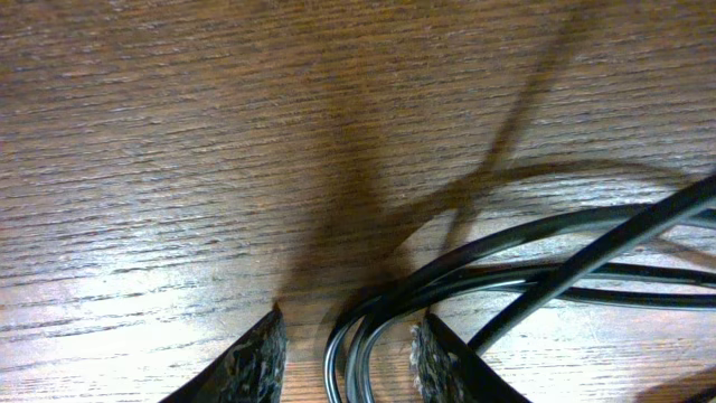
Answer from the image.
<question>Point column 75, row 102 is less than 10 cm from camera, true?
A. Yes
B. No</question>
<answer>A</answer>
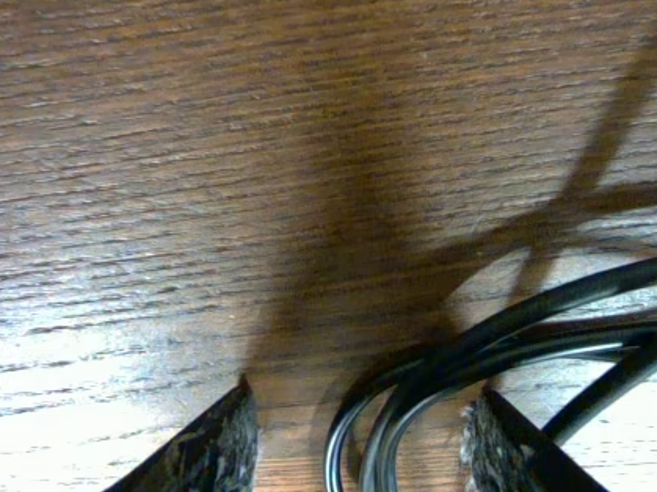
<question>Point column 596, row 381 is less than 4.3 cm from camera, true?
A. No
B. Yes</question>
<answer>A</answer>
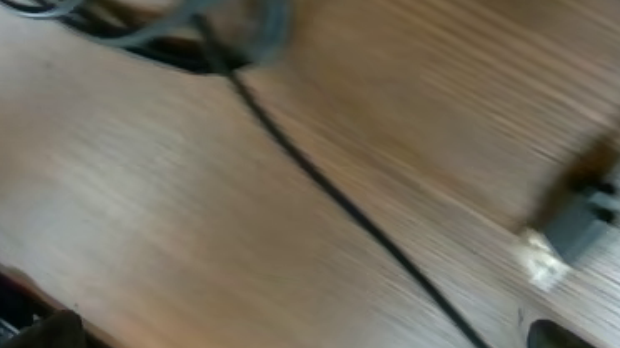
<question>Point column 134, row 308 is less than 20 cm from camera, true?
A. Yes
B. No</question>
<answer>B</answer>
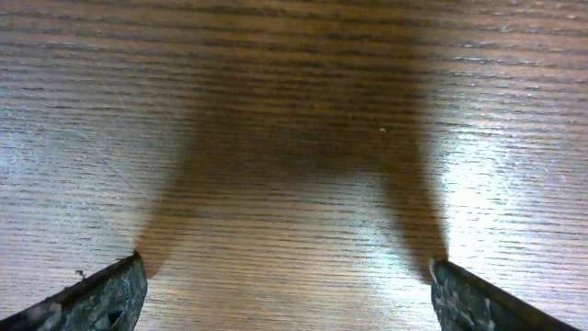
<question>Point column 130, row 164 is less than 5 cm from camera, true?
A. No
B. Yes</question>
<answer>A</answer>
